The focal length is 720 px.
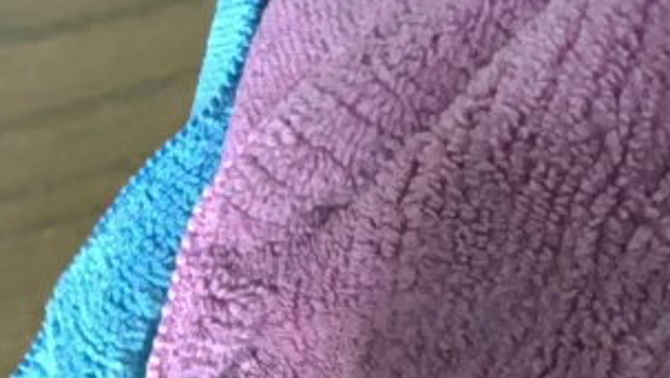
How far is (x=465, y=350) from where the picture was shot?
94 millimetres

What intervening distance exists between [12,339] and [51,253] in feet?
0.075

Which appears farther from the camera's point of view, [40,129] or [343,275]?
[40,129]

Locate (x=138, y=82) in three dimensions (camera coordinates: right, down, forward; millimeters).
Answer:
(-46, -25, 185)

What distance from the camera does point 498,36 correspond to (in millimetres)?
102

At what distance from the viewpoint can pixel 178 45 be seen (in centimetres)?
18.4

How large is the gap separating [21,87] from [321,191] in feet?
0.387

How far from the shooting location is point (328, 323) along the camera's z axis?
4.15 inches

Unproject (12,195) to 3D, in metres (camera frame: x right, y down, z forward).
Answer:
(-0.078, 0.002, 0.190)

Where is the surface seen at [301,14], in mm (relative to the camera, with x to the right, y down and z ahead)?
(-5, -31, 134)

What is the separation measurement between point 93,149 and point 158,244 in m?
0.049

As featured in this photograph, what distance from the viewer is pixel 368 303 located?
0.101 metres

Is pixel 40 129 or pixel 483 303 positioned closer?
pixel 483 303

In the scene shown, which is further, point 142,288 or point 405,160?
point 142,288

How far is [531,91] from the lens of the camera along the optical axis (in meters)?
0.089

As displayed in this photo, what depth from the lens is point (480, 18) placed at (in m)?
0.104

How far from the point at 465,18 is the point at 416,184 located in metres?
0.026

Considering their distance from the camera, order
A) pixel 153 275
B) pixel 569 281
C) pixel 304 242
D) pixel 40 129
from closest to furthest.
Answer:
1. pixel 569 281
2. pixel 304 242
3. pixel 153 275
4. pixel 40 129

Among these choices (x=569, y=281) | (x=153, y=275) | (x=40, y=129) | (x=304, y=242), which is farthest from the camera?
(x=40, y=129)

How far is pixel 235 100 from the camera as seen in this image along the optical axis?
14.4cm

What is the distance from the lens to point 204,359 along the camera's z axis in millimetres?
119

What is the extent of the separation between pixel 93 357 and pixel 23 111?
73 millimetres

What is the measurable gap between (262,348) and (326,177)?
29 mm
